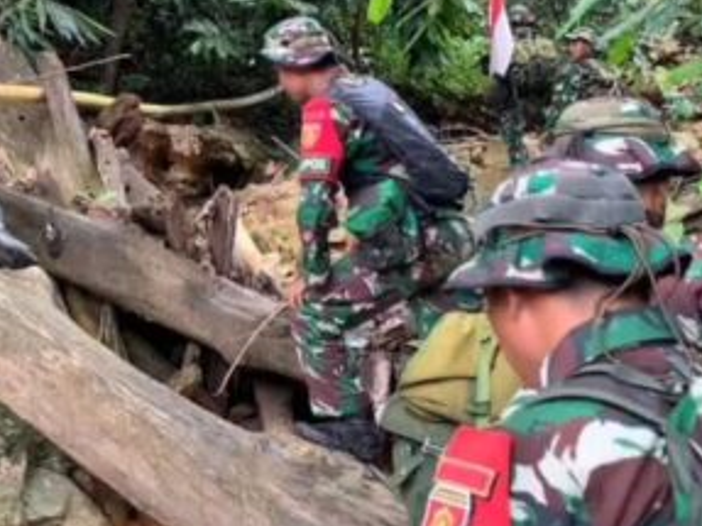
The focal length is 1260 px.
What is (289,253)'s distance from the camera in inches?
305

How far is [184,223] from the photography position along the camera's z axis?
6.65 meters

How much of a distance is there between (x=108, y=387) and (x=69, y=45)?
5.58 m

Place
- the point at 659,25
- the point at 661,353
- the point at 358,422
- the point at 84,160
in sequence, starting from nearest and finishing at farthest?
1. the point at 661,353
2. the point at 659,25
3. the point at 358,422
4. the point at 84,160

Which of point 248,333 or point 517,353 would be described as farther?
point 248,333

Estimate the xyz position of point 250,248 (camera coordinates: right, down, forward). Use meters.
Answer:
(-0.56, -0.08, 6.99)

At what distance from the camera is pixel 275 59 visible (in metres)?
4.91

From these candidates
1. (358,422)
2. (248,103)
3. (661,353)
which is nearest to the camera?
(661,353)

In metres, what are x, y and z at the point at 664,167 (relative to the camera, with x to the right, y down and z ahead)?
(0.83, -0.26, 3.52)

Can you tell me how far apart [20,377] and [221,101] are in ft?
16.8

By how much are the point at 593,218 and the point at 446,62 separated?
951cm

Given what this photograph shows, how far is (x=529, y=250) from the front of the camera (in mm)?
1770

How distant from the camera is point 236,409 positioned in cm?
635

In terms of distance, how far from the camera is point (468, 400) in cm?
294

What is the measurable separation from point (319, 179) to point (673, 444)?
3401 millimetres

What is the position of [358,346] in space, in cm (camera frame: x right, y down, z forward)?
(2, 33, 518)

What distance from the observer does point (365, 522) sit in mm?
3682

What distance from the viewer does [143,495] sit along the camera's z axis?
430 cm

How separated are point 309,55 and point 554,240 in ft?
10.8

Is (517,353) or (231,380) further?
(231,380)

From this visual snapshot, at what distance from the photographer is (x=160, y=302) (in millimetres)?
6363

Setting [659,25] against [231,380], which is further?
[231,380]

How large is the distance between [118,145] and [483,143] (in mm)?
3388
